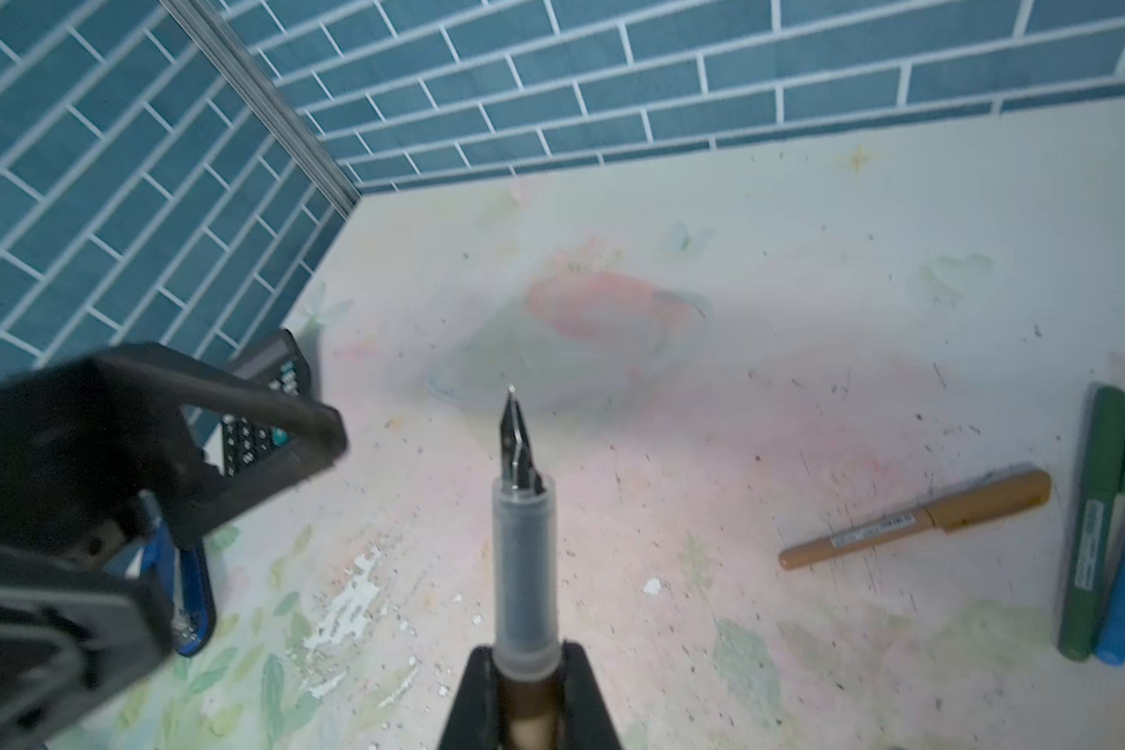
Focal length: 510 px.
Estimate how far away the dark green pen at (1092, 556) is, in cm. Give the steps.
Physical size ≈ 13.9 cm
Edge pixels: (1077, 661), (1118, 388)
Apparent size = sqrt((1118 - 1077)^2 + (661 - 388)^2) = 276 px
Depth = focal length * physical size / apparent size = 510 * 13.9 / 276 = 25.7 cm
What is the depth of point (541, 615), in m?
0.084
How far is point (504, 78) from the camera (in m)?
0.545
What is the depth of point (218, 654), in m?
0.450
